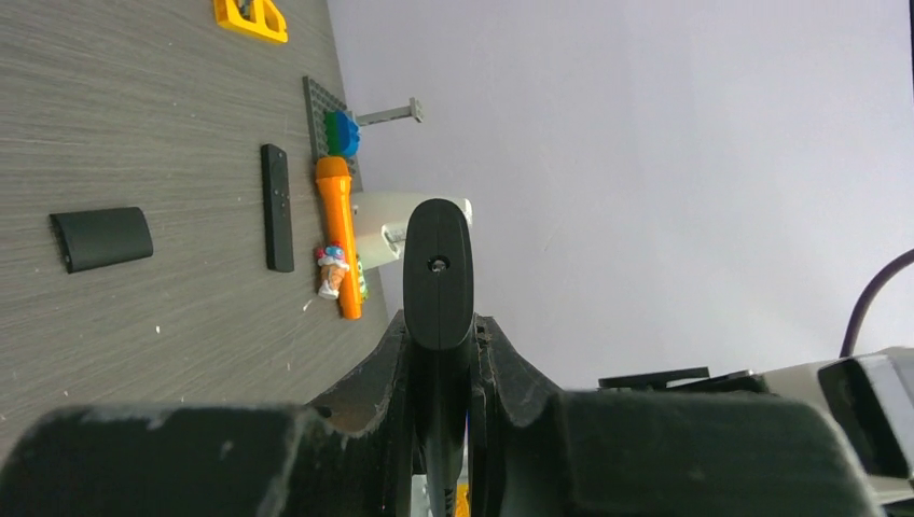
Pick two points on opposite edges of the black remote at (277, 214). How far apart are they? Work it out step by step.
True size ≈ 15.4 cm
Edges: (273, 144), (281, 272)
Apparent size = √((281 - 273)² + (272 - 144)²) = 128 px
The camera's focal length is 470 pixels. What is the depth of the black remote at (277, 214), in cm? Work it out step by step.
Distance = focal length · true size / apparent size = 470 · 15.4 / 128 = 56.5 cm
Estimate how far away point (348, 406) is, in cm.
7.3
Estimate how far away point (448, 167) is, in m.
0.87
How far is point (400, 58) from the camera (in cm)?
85.2
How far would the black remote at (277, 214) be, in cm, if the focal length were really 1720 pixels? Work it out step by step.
Distance = focal length · true size / apparent size = 1720 · 15.4 / 128 = 206.9 cm
